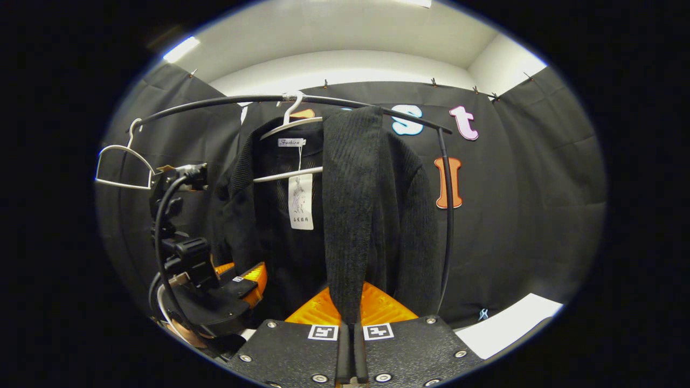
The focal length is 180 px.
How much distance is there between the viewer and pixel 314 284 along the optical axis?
0.871ft

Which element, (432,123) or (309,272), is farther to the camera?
(432,123)

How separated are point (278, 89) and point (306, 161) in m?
1.337

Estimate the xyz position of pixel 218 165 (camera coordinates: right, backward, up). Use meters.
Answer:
(-0.829, -0.872, 0.238)

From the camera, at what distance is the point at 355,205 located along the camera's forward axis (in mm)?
114

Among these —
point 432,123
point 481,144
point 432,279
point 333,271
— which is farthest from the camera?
point 481,144

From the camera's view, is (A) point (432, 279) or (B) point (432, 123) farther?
(B) point (432, 123)

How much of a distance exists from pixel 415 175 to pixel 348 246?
0.121 m

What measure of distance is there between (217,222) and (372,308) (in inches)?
12.00

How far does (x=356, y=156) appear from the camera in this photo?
122 mm

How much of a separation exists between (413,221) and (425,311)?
0.421ft

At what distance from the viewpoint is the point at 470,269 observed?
767 millimetres

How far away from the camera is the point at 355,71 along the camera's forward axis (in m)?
0.996

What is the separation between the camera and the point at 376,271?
163mm

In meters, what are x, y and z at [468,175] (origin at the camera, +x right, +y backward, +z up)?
(0.693, -0.790, 0.146)

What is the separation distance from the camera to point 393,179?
18.6cm

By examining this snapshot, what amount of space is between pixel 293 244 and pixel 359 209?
196 mm

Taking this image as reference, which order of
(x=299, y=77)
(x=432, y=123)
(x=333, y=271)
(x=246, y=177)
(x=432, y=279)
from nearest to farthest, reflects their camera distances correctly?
1. (x=333, y=271)
2. (x=432, y=279)
3. (x=246, y=177)
4. (x=432, y=123)
5. (x=299, y=77)

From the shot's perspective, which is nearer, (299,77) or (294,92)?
(294,92)

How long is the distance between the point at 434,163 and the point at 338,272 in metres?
0.934

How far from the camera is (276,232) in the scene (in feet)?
0.914

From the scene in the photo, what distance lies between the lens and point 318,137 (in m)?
0.262

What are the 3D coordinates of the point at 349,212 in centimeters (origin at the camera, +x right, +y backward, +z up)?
(0.2, -11.4, -1.1)
